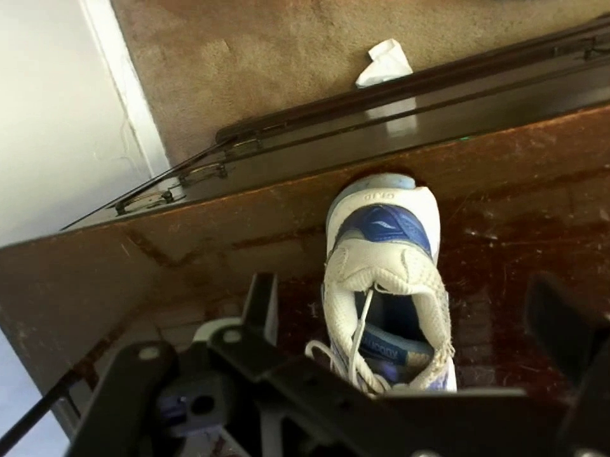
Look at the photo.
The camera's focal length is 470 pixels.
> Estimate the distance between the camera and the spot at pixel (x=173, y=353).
11.0 centimeters.
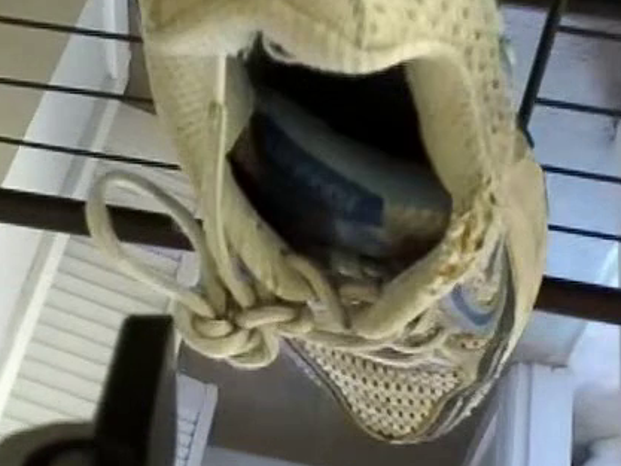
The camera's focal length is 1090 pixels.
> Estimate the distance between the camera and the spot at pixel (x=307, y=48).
19.3 centimeters.
